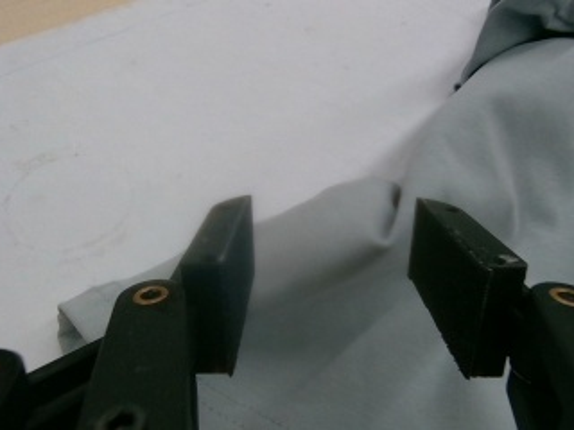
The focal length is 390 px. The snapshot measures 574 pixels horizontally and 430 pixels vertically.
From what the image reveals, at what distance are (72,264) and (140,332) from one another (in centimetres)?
10.1

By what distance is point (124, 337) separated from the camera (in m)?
0.061

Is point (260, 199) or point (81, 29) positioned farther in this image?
point (81, 29)

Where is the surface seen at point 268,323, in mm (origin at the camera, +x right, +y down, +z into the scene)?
(-6, 34, 122)

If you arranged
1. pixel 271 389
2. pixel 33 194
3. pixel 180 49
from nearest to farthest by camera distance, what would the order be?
pixel 271 389 < pixel 33 194 < pixel 180 49

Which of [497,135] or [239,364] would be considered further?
[497,135]

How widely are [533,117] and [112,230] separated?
0.614 ft

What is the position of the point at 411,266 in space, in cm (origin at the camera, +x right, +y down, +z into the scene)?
(3.2, 1.3, 10.0)

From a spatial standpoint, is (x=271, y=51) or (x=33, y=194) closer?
(x=33, y=194)

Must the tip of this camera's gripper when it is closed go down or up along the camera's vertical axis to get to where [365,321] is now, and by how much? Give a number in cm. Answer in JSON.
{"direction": "down", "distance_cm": 2.7}

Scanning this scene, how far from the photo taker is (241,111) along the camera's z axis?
0.653 ft

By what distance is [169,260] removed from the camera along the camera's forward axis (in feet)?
0.488

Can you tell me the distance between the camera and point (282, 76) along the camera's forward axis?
218 millimetres

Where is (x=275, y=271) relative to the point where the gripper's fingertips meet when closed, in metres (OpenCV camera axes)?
(-0.016, 0.010, 0.008)

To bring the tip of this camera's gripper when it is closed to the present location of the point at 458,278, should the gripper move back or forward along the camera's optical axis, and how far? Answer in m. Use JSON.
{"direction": "back", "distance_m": 0.036}

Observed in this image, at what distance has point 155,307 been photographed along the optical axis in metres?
0.068

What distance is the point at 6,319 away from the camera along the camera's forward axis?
0.133m

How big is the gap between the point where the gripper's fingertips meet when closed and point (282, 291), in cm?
2.3

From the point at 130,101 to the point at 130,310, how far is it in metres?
0.159

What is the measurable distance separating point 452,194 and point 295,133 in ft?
0.263

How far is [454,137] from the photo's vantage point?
6.61 inches

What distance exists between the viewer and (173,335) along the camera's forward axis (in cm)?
6.1

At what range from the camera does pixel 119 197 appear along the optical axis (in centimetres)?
16.4

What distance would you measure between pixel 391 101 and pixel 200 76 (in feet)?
0.347

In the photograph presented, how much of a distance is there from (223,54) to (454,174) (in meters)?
0.146

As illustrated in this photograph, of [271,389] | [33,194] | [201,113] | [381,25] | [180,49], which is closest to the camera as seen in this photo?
[271,389]

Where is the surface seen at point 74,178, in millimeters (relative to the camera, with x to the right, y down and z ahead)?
(-91, -16, 169)
